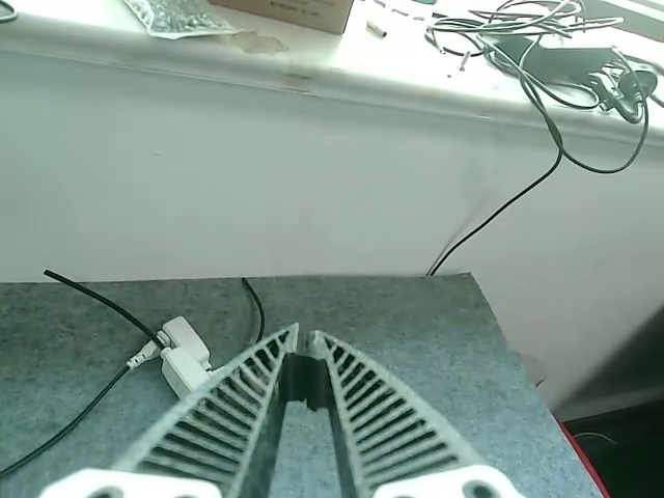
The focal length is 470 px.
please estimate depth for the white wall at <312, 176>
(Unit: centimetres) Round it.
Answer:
45cm or so.
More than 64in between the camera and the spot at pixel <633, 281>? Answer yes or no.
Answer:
no
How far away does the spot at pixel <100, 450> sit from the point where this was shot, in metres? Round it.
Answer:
Estimated at 0.36m.
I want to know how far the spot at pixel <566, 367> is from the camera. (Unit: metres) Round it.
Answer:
About 1.03m from the camera.
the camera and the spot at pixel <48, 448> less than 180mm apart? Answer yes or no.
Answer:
no
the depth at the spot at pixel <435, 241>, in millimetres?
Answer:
Maybe 585mm.
